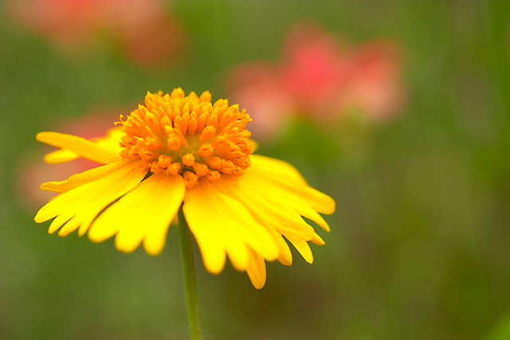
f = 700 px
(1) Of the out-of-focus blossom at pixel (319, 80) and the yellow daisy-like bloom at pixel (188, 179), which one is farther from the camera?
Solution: out-of-focus blossom
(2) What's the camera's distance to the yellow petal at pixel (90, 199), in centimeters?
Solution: 8.8
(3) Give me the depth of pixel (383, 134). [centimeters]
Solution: 23.2
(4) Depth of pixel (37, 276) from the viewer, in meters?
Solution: 0.184
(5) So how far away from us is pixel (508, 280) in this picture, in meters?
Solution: 0.171
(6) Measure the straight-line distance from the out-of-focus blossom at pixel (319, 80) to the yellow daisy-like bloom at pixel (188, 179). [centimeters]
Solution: 9.3
